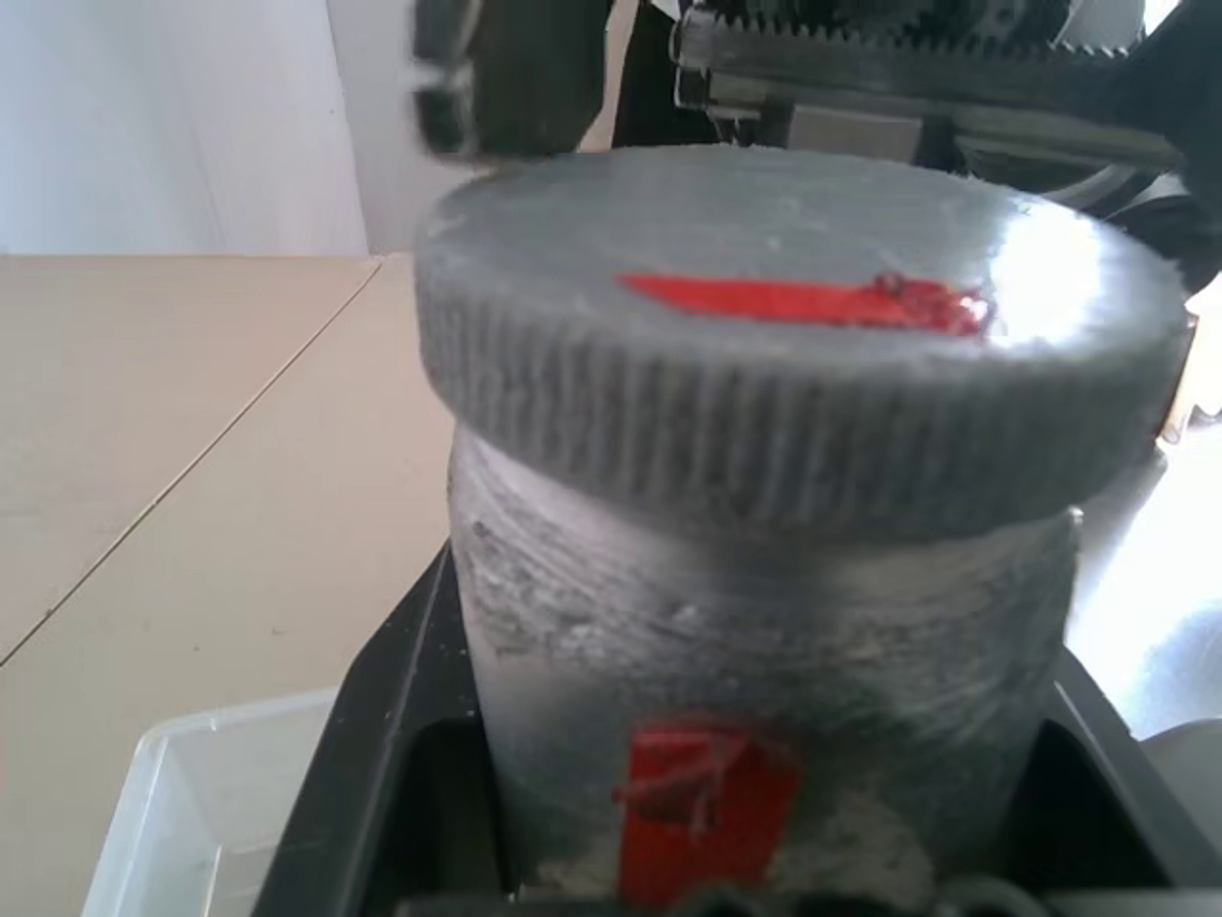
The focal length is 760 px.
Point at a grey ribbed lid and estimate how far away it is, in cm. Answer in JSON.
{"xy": [812, 428], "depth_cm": 4.8}
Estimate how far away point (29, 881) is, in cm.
20.2
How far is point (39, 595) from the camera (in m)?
0.308
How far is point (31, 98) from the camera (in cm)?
81.8
